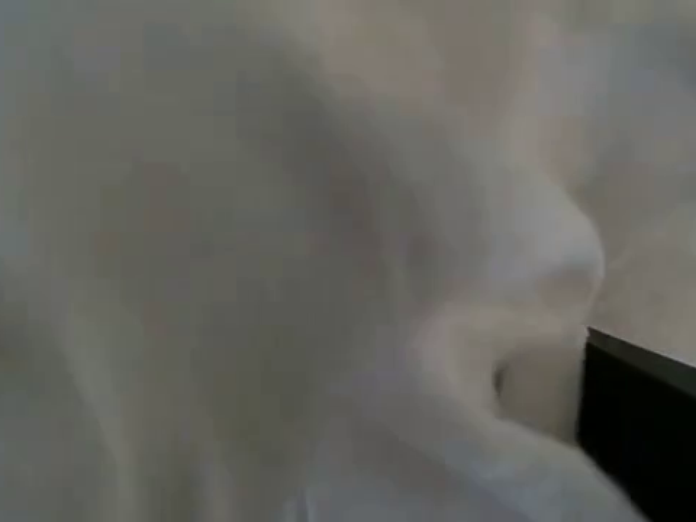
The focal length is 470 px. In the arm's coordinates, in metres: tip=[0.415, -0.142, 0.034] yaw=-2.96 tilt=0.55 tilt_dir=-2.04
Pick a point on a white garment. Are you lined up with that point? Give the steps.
White garment: pixel (239, 210)
Where the gripper would land: (372, 341)
Error right in the image ~ -0.030 m
Error up in the image ~ 0.030 m
Image right, in the arm's axes = (cos(yaw), sin(yaw)) = (cos(-2.96), sin(-2.96)) = (-0.984, -0.181)
Image up, in the arm's axes = (-sin(yaw), cos(yaw)) = (0.181, -0.984)
Move = error right * image right + error up * image up = -0.030 * (-0.984, -0.181) + 0.030 * (0.181, -0.984) = (0.035, -0.024) m
Target = tip + move = (0.415, -0.142) + (0.035, -0.024) = (0.450, -0.166) m
Length of the move = sqrt(0.035**2 + (-0.024)**2) = 0.042 m
Lined up (within 0.02 m)? 0.042 >= 0.02, so no
